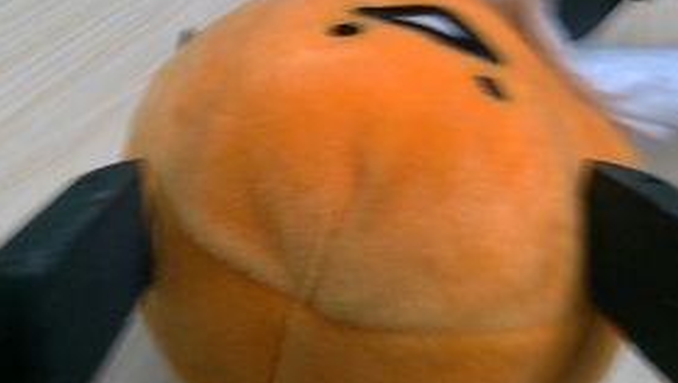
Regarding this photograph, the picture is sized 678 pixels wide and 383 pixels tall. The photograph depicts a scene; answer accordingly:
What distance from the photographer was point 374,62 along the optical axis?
8.2 centimetres

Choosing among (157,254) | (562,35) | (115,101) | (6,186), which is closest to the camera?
(157,254)

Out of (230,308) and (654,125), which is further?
(654,125)

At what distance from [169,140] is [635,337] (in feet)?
0.25

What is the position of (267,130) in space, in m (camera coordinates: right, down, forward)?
(-0.011, -0.009, 0.080)

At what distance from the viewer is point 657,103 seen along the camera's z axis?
125mm

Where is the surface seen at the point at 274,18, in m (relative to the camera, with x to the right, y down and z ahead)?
(-0.011, -0.031, 0.091)

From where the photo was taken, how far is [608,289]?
84 mm

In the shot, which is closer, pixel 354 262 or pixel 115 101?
pixel 354 262

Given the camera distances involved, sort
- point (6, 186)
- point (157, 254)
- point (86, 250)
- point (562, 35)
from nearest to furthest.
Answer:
point (86, 250)
point (157, 254)
point (562, 35)
point (6, 186)

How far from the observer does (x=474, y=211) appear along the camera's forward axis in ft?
0.27

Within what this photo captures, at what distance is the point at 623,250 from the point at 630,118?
0.189 feet

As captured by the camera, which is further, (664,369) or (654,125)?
(654,125)

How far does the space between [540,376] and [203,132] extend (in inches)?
2.46

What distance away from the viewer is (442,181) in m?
0.08

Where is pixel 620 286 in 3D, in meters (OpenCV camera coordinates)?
(0.042, 0.014, 0.082)

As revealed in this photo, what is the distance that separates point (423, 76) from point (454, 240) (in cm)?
2.6

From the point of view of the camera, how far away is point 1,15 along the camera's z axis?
24.0 centimetres

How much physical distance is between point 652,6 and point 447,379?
36.2 centimetres

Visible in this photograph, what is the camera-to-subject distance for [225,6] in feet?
0.89

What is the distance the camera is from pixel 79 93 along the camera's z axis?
216mm

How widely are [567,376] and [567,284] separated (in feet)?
0.05

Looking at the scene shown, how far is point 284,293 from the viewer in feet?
0.26
